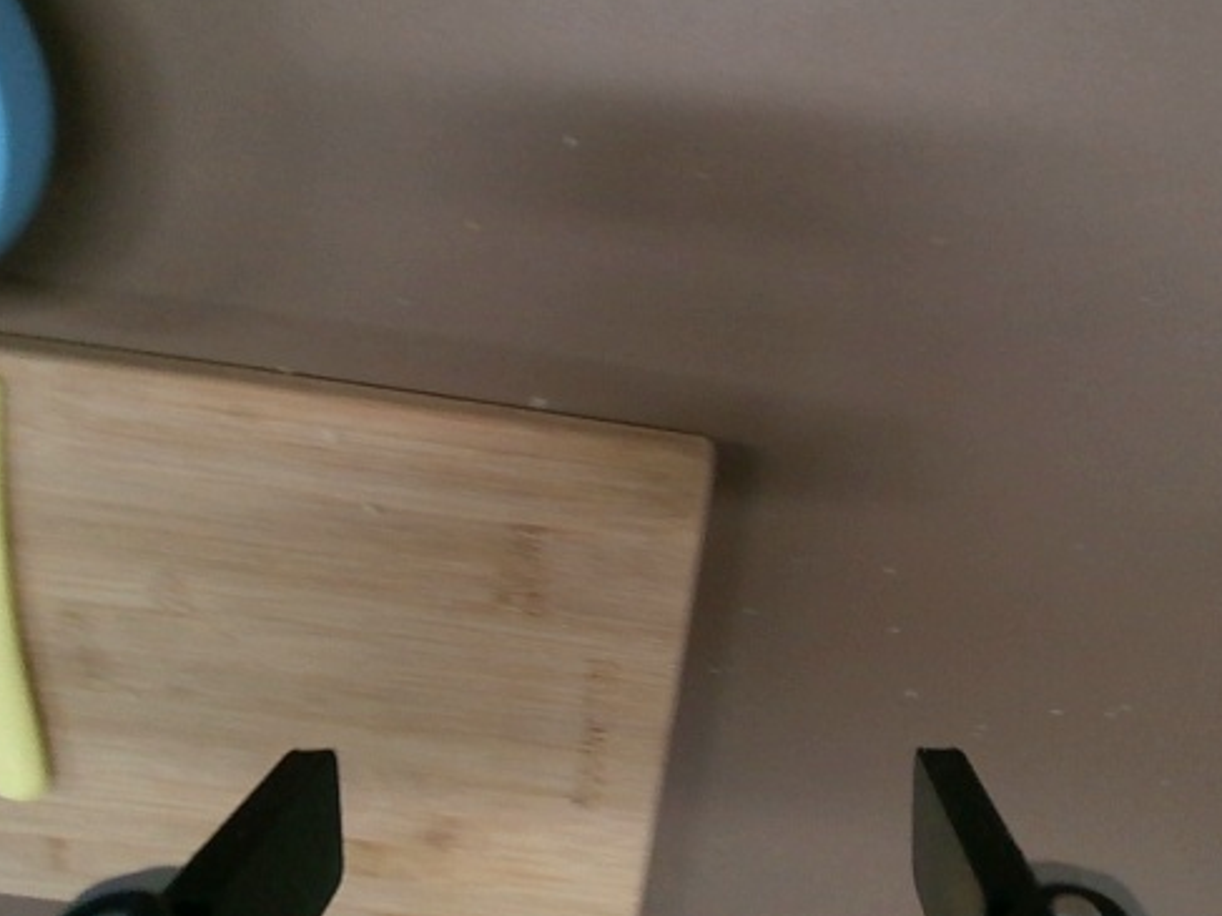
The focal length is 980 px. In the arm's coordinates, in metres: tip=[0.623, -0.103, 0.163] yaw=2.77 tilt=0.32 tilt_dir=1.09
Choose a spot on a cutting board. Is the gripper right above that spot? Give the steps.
Cutting board: pixel (440, 591)
Where the gripper would land: (676, 388)
Offset right in the picture ≈ -0.082 m
Offset up in the picture ≈ -0.066 m
Picture right, in the arm's axes = (cos(yaw), sin(yaw)) = (cos(2.77), sin(2.77)) = (-0.932, 0.363)
Picture up, in the arm's axes = (-sin(yaw), cos(yaw)) = (-0.363, -0.932)
Move = offset right × picture right + offset up × picture up = -0.082 × (-0.932, 0.363) + (-0.066) × (-0.363, -0.932) = (0.100, 0.032) m
Target = tip + move = (0.623, -0.103) + (0.100, 0.032) = (0.723, -0.071) m
Length of the move = √(0.100² + 0.032²) = 0.105 m
Lined up (within 0.02 m)? 0.105 ≥ 0.02, so no
